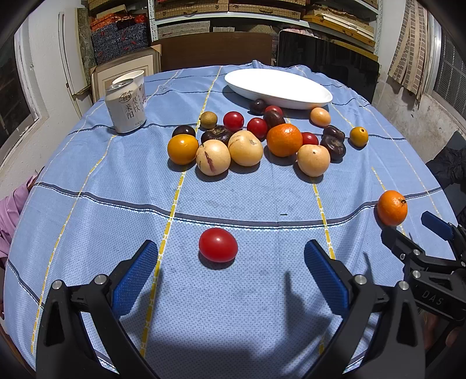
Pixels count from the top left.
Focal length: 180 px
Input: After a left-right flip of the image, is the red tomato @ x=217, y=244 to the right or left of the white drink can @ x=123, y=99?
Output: Left.
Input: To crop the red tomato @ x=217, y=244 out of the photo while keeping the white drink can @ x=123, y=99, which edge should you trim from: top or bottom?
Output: Bottom.
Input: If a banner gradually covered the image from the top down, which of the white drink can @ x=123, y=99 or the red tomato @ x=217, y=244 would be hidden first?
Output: The white drink can.
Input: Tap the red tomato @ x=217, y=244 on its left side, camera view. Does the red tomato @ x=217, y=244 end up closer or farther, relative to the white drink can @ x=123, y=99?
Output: Farther.
